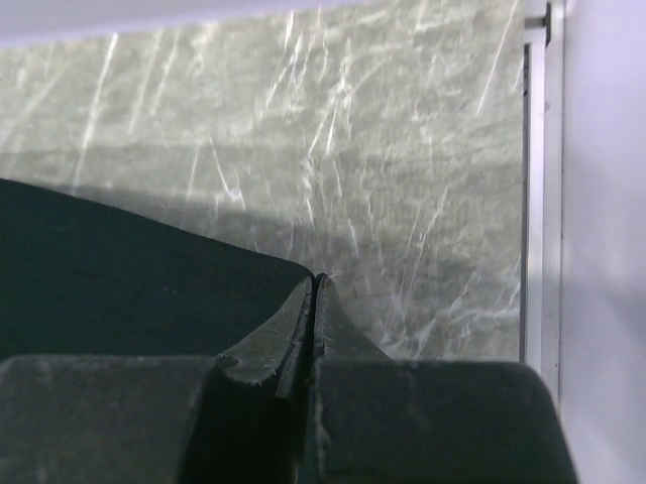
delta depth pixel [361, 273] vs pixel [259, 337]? about 19.1 cm
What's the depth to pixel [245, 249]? about 28.7 cm
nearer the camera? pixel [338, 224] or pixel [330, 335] pixel [330, 335]
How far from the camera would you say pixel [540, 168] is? about 25.8 cm
